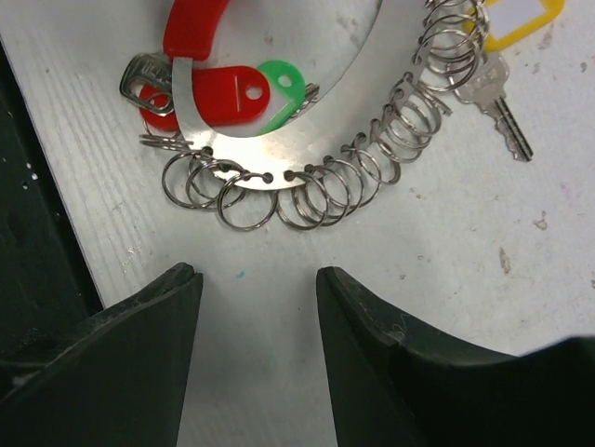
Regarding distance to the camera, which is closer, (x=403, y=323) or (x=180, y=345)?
(x=403, y=323)

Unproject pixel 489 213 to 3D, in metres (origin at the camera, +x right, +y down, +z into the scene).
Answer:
(0.079, -0.004, 0.174)

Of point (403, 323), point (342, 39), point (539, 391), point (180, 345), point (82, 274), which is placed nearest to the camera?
point (539, 391)

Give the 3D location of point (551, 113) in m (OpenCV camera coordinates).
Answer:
(0.109, -0.047, 0.181)

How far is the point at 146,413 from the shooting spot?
85 millimetres

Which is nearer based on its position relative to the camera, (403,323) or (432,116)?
(403,323)

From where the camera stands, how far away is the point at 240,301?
153 mm

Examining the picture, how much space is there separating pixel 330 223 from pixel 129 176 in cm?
7.9

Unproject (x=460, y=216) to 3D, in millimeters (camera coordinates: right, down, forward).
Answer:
(67, -3, 171)

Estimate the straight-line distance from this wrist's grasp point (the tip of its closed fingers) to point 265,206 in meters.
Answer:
0.026

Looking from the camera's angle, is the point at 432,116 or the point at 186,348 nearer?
the point at 186,348

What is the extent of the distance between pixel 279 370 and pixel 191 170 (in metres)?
0.083

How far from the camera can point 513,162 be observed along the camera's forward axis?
17.6cm

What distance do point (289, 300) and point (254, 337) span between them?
2.0cm

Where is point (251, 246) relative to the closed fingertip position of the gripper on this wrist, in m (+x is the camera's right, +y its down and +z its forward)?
(-0.003, -0.009, 0.006)

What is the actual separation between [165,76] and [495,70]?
0.134 metres

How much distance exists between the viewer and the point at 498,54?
0.174 metres

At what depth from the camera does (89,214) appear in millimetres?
143

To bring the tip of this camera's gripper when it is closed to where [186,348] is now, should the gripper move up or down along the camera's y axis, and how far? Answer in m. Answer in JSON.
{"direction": "down", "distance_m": 0.022}

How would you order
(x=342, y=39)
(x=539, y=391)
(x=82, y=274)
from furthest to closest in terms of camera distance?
(x=342, y=39)
(x=82, y=274)
(x=539, y=391)

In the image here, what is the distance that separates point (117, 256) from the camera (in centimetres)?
14.4

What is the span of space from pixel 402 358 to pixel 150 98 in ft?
0.415

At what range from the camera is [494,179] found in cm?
17.5

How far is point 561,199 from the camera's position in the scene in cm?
18.1

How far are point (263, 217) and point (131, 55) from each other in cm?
7.9

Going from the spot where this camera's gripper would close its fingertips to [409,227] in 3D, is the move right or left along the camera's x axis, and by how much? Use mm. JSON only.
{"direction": "right", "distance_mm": 60}

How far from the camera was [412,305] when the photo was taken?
166 millimetres
